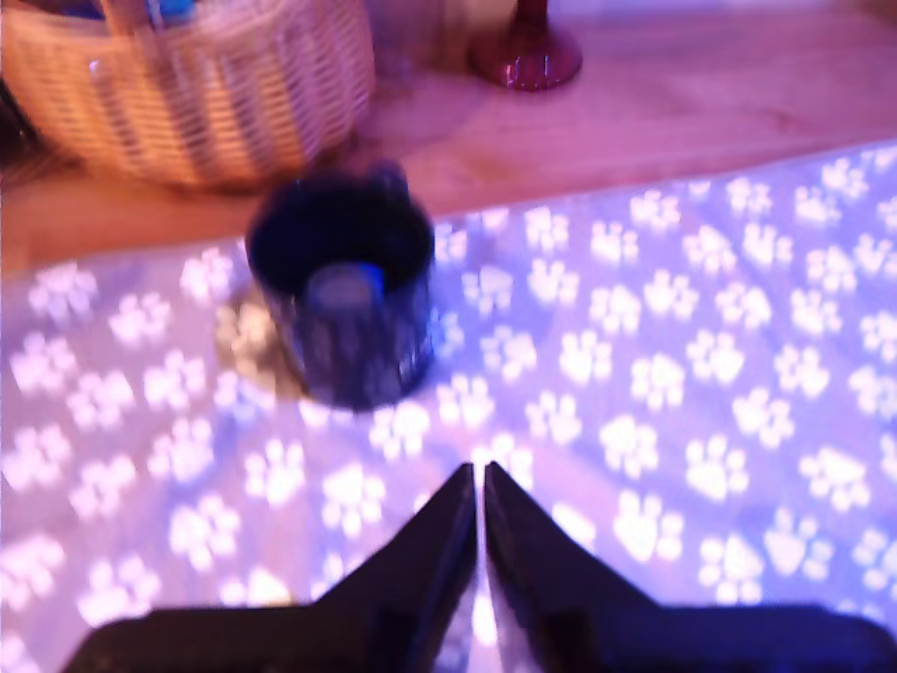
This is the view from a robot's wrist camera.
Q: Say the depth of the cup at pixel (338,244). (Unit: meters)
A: 0.332 meters.
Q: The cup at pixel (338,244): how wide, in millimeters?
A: 75 millimeters.
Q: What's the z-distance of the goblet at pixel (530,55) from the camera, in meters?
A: 0.486 meters.
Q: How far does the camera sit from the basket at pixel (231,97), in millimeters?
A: 344 millimeters.
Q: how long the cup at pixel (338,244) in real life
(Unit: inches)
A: 4.6 inches.
